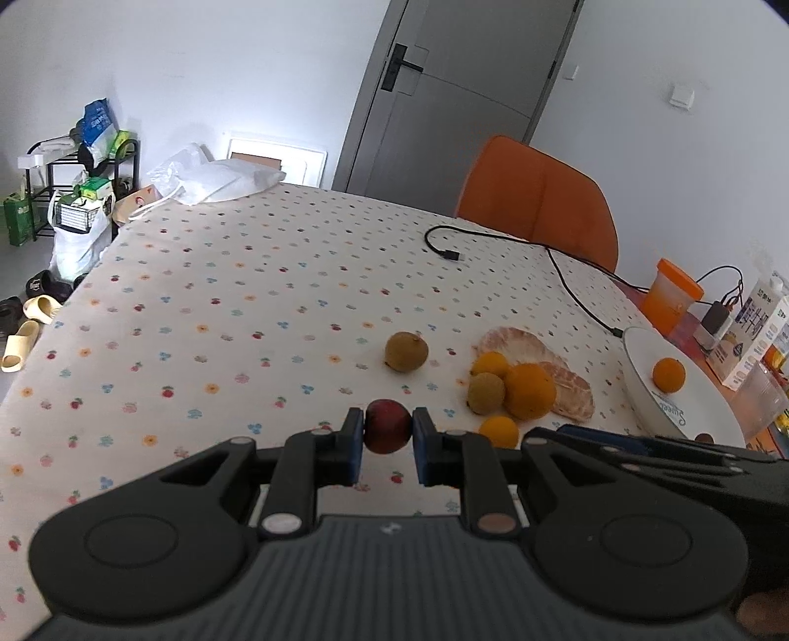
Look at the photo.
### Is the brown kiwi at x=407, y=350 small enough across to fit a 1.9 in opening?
Yes.

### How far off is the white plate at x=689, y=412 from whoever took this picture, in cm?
I'd estimate 30.9 cm.

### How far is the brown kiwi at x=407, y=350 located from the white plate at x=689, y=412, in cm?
Estimated: 35.2 cm.

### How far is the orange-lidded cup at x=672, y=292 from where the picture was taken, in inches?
I'd estimate 18.4 in.

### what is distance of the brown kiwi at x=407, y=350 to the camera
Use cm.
23.0 cm, roughly.

